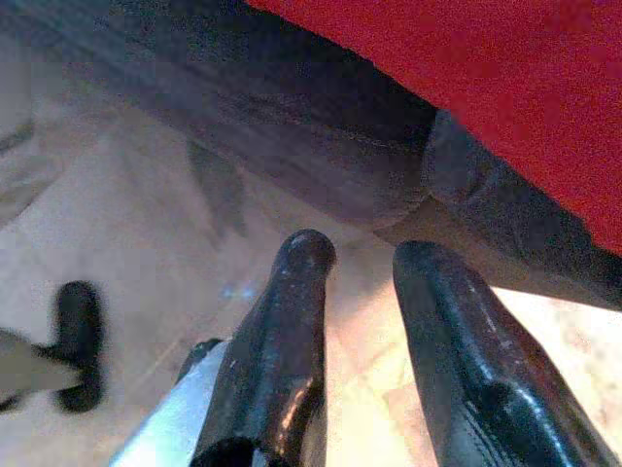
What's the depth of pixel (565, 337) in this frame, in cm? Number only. 69.5
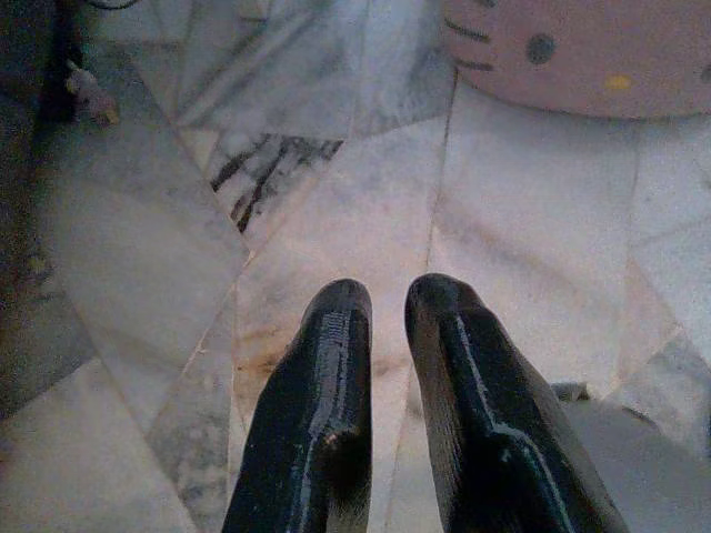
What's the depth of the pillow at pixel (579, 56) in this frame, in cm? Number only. 51.1
